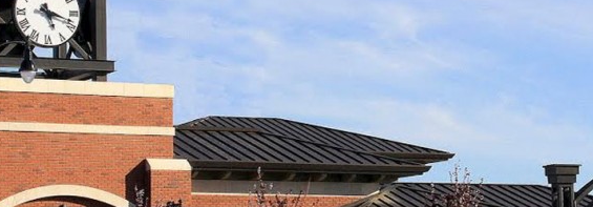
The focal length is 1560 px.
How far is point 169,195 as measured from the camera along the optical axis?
120ft

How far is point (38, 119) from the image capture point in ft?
117

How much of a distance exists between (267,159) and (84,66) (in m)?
5.53

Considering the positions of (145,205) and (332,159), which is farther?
(332,159)

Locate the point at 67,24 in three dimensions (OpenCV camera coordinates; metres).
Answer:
(-5.39, -1.86, 36.91)

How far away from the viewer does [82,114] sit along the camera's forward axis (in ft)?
119

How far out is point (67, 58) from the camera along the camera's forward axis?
37413 mm

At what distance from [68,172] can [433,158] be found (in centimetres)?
1448

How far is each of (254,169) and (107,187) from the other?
4.33 metres

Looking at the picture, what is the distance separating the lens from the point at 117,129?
36.6 meters

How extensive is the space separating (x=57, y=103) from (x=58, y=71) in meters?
2.04

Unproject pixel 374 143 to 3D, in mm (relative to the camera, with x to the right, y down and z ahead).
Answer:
(2338, 1201, 47000)

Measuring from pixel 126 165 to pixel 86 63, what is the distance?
2.59 metres

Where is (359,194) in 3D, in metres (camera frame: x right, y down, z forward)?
(1.68, 2.43, 41.64)

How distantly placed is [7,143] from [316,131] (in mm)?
14868

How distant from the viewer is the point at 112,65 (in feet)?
122

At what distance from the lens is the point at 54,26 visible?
36.6 metres

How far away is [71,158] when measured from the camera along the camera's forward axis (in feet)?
118

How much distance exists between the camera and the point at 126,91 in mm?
36827
